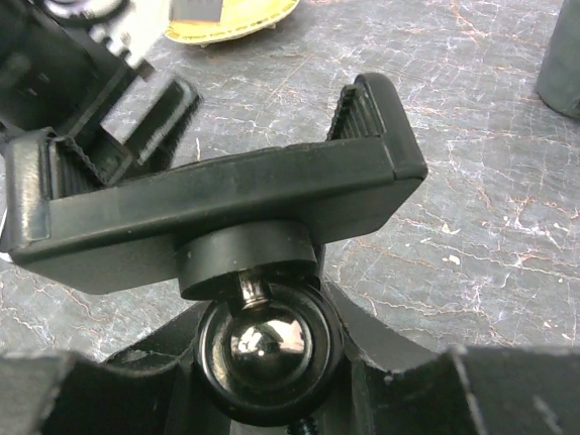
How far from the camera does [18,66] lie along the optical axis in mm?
176

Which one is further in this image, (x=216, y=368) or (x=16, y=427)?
(x=216, y=368)

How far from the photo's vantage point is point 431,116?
1.147ft

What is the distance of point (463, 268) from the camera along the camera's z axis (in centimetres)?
26.3

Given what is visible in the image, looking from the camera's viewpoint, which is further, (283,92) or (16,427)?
(283,92)

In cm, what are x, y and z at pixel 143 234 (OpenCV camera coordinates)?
(-2.4, 0.3, 6.5)

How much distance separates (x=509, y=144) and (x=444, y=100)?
0.239 ft

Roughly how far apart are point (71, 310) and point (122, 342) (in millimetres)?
56

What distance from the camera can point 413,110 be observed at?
0.36 metres

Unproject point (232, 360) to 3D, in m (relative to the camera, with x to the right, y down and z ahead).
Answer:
(-0.010, 0.026, 0.071)

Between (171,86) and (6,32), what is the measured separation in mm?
77

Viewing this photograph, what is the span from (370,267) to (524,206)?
0.12m

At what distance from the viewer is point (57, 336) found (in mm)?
280

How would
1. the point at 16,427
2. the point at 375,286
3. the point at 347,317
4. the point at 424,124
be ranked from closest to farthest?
the point at 16,427
the point at 347,317
the point at 375,286
the point at 424,124

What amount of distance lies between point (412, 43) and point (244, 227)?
415mm

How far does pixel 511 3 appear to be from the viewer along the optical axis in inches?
16.98

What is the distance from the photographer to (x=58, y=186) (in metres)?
0.07

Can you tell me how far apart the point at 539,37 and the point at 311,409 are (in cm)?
45.2

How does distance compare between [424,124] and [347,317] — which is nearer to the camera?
[347,317]

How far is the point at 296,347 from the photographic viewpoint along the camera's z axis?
69 mm

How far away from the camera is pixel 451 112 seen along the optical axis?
349 mm

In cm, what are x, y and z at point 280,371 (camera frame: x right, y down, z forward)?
(-0.2, 2.7, 6.8)

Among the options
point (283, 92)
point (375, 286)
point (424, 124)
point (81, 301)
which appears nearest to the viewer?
point (375, 286)
